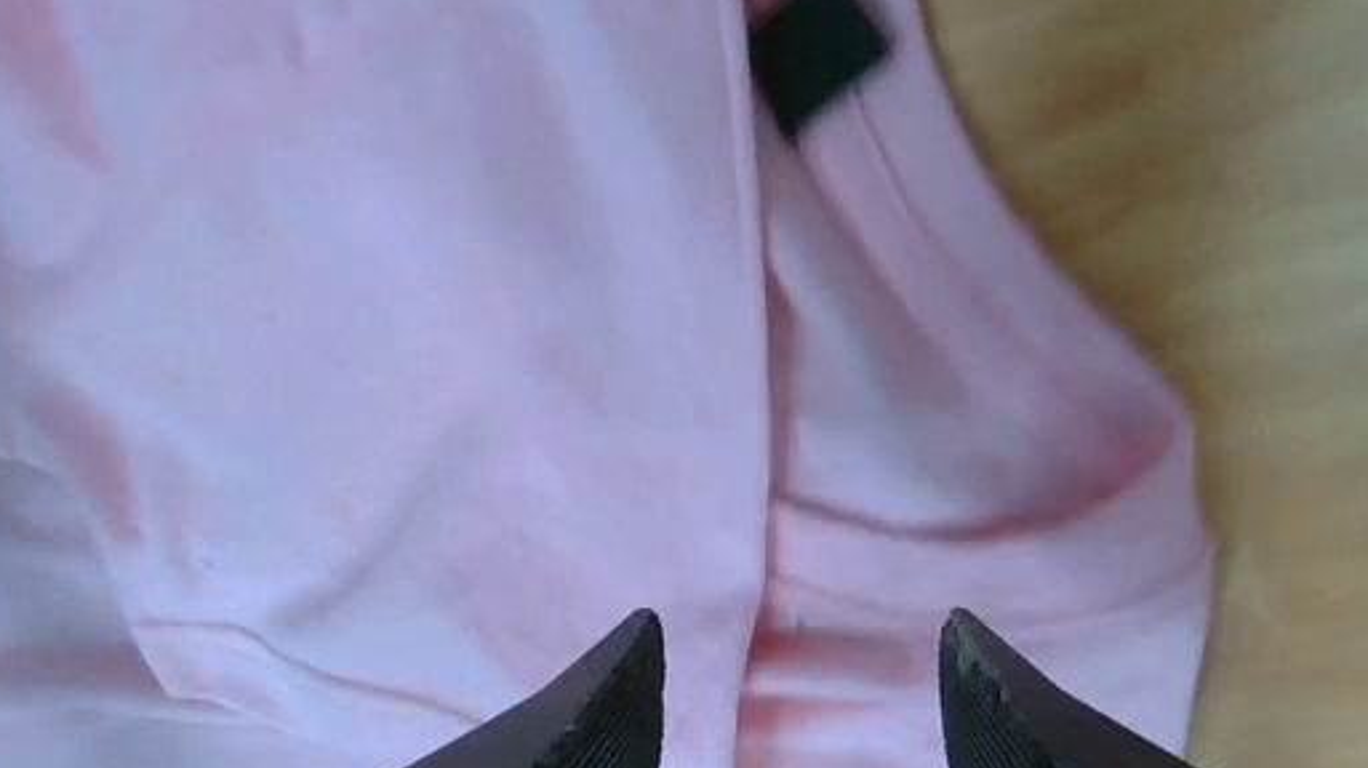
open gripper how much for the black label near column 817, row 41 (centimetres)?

1.9 centimetres.

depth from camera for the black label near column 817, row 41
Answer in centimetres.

14.8 centimetres.

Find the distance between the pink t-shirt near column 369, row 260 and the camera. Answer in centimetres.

19.0 centimetres.

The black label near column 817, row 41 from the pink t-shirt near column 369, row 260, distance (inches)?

3.7 inches.

